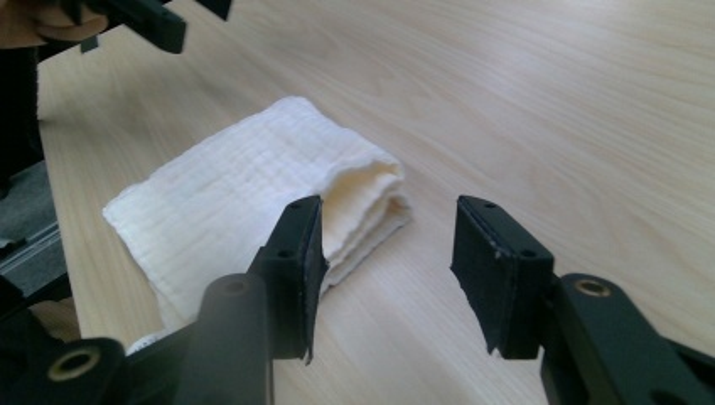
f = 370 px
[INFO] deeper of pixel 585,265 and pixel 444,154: pixel 444,154
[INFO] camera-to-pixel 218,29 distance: 40 cm
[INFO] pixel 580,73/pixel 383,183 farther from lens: pixel 580,73
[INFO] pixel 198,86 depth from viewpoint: 33 cm
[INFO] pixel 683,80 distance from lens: 23 cm
